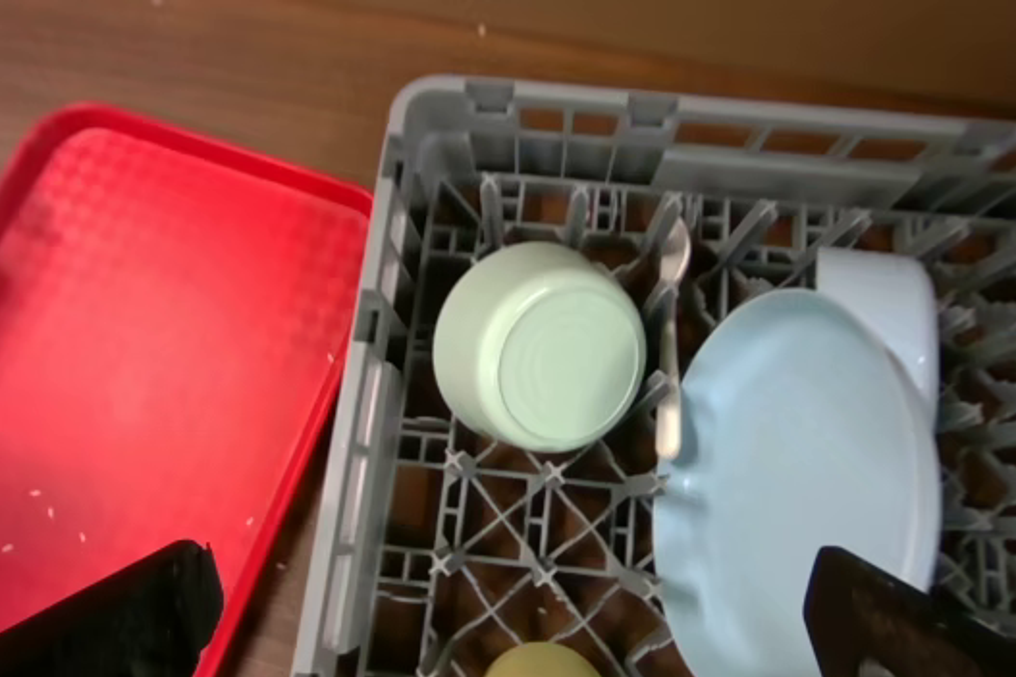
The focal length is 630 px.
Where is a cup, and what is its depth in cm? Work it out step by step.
Position in the image: (540, 334)
Edges: (443, 311), (638, 382)
Span in pixels = √((638 − 443)² + (382 − 311)²) = 208 px
Real span ≈ 11.2 cm
Depth = focal length × real span ÷ span in pixels = 630 × 11.2 ÷ 208 = 33.9 cm
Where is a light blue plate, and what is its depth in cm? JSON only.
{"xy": [802, 473], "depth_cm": 29.0}
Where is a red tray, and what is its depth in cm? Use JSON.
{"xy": [120, 350], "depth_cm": 43.2}
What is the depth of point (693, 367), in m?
0.360
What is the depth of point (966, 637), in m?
0.065
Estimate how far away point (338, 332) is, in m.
0.431
